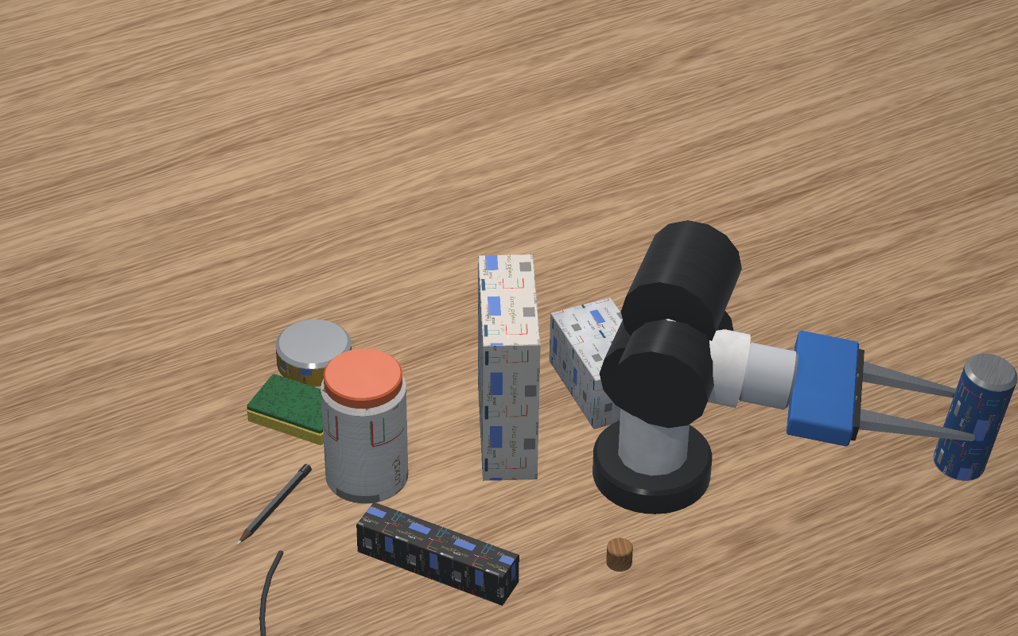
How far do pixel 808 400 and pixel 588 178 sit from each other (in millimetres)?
713

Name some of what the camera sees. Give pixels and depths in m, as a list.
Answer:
- cylinder [619,554]: 2.482 m
- can [976,416]: 2.378 m

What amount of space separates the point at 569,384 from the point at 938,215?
1.859 ft

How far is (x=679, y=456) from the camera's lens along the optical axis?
2.56 m

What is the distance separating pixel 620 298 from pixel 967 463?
0.56 m

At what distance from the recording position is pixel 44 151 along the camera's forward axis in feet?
10.02

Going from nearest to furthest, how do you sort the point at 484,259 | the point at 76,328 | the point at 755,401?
1. the point at 755,401
2. the point at 484,259
3. the point at 76,328

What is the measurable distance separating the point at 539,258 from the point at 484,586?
0.56m

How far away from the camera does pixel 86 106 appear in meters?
3.13

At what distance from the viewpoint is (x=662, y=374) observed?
2372mm

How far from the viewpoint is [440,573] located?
2.47 metres

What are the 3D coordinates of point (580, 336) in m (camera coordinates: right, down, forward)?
(0.080, 0.021, 2.673)

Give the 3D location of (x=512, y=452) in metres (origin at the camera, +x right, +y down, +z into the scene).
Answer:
(0.004, 0.144, 2.574)

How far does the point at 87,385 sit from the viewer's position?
271.3 centimetres

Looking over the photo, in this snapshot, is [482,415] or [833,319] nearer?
[482,415]

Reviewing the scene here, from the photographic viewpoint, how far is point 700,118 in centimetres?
312.1

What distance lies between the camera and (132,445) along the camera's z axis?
2638 mm

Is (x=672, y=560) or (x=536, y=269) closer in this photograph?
(x=672, y=560)
